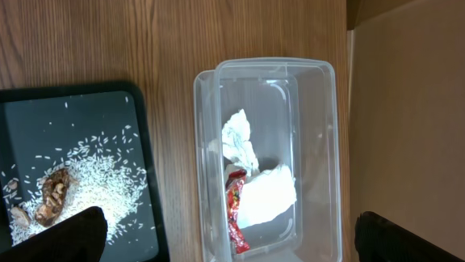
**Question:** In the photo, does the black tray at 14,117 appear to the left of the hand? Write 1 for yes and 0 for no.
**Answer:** 1

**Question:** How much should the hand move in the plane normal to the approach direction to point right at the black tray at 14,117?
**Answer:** 10.5 inches left; 2.1 inches down

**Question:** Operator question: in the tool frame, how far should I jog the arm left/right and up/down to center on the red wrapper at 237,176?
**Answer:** 0.3 inches right; 6.1 inches down

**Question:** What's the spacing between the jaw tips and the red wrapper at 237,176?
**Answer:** 11.2 inches

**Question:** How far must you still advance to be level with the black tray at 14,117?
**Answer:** 8.5 inches

